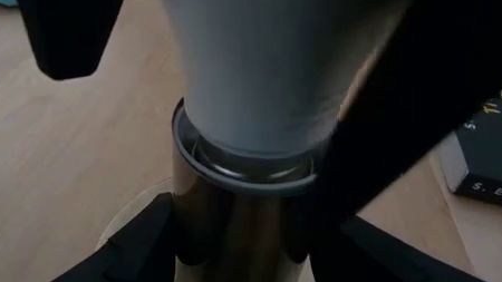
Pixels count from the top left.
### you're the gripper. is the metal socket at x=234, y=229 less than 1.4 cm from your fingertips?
No.

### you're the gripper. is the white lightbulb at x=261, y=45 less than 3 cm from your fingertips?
No.

